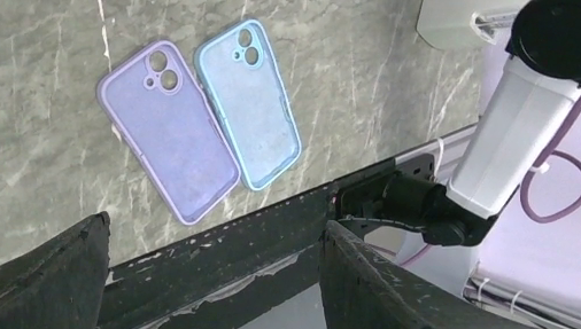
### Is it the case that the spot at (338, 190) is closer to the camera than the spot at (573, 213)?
Yes

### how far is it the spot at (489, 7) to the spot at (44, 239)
52.7 centimeters

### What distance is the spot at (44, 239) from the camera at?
34.8 centimeters

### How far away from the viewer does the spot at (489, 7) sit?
58.9 centimeters

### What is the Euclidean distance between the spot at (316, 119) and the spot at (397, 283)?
44.6 centimeters

